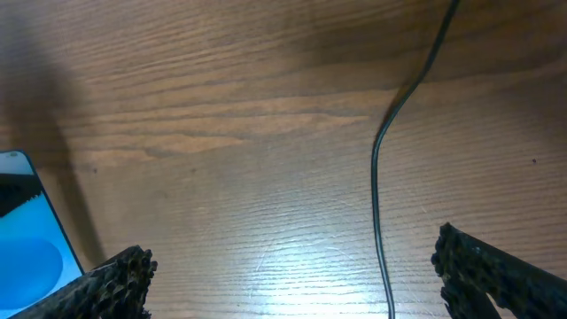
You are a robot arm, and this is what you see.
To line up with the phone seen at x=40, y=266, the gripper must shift left.
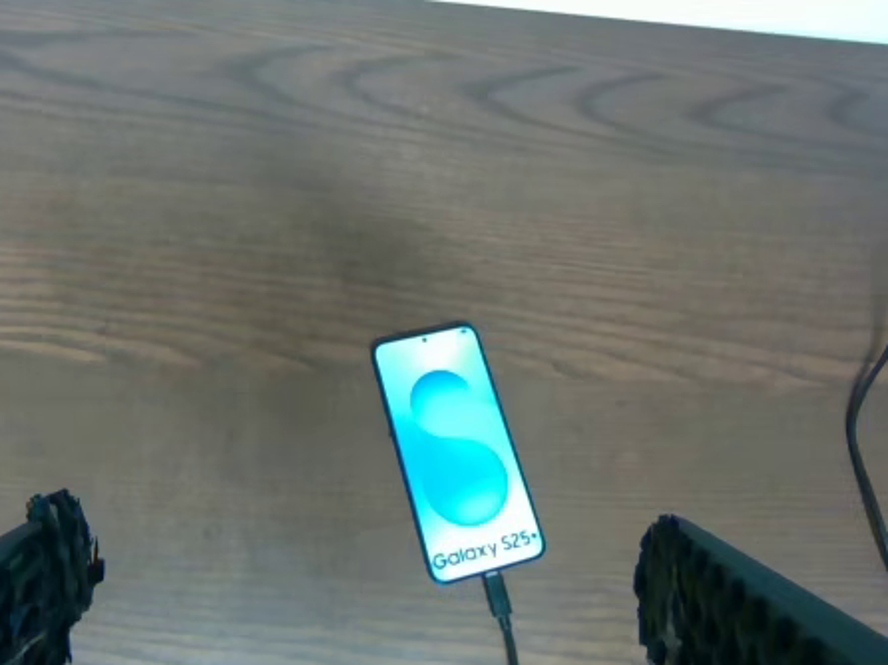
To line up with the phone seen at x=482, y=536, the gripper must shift right.
